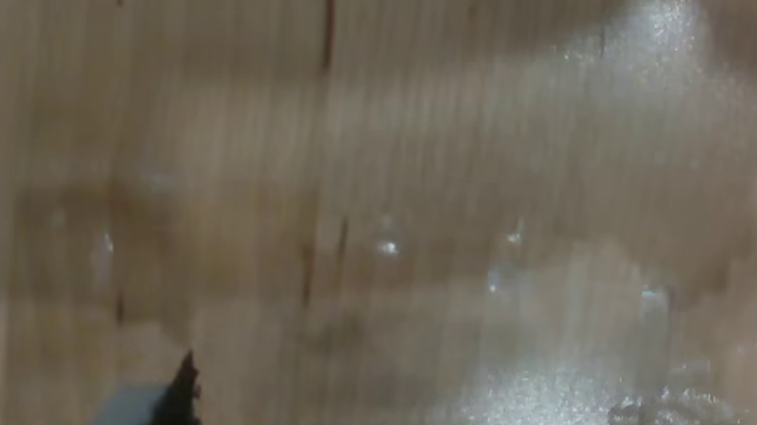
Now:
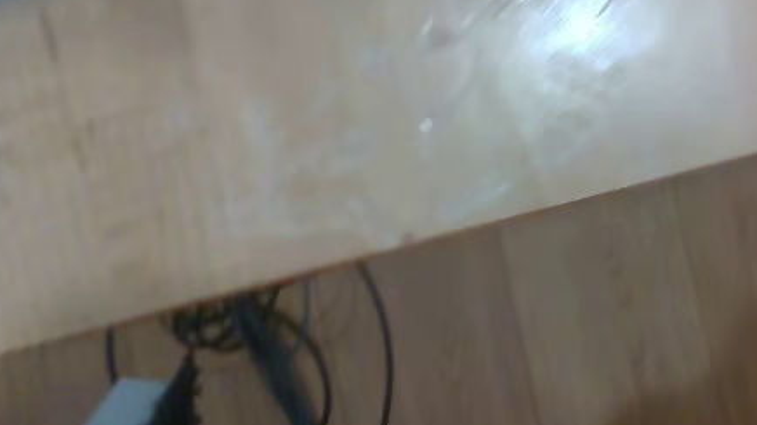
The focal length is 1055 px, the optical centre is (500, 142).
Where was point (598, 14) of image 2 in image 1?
out of view
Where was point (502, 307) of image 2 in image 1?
hidden
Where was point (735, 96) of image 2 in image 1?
out of view
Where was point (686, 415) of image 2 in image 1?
out of view
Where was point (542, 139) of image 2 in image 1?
out of view
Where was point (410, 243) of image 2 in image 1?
out of view
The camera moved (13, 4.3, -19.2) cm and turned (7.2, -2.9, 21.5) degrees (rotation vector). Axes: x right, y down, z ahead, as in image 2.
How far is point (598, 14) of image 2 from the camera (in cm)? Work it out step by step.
Match in image 1: out of view, so can't triangulate
Depth by eye ≈ 36.9 cm
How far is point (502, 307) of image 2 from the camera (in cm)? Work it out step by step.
Match in image 1: hidden, so can't triangulate
Depth by eye ≈ 111.0 cm
